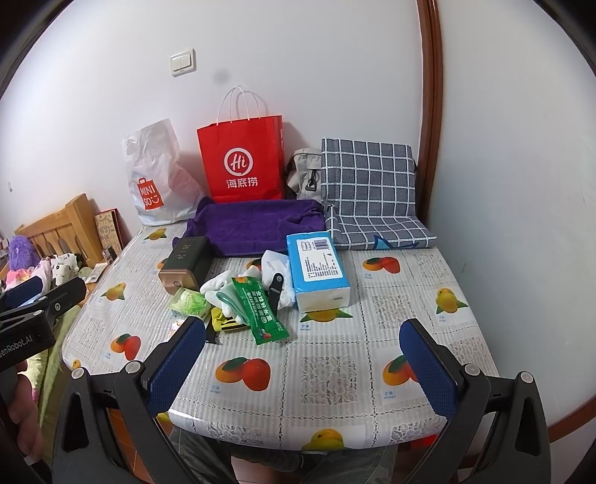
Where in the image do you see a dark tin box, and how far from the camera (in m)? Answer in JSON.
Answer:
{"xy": [186, 264], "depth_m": 0.395}

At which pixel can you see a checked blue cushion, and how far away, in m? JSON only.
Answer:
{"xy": [369, 186], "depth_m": 0.578}

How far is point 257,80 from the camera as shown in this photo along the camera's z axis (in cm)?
54.6

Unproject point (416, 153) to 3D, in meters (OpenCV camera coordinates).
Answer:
(0.405, -0.354, 0.691)

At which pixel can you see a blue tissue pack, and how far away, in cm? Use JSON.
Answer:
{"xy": [319, 270], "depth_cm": 38.3}

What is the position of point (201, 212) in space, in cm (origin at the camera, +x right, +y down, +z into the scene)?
(-29.7, -11.9, 61.8)

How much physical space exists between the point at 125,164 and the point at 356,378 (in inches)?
30.76

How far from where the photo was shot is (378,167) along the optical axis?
22.43 inches

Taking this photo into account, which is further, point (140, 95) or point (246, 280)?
point (140, 95)

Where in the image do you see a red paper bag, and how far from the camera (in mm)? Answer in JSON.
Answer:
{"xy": [242, 160], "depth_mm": 592}

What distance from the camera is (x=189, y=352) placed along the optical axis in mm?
85

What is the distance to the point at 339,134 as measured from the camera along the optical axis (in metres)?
0.665

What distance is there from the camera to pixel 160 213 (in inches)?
23.57

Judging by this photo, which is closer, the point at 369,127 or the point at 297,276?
the point at 297,276

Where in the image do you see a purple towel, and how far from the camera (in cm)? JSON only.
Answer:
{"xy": [261, 227], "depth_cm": 59.5}

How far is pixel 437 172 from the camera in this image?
64.9 centimetres

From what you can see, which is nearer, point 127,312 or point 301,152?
point 127,312

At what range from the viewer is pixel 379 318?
36.3cm

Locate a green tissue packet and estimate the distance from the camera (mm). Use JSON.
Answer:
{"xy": [188, 303], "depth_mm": 367}

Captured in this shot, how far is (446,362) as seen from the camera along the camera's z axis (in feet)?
0.214

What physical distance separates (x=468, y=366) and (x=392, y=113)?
78.3cm

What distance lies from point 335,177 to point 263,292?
35.6 centimetres

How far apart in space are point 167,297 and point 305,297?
294 millimetres
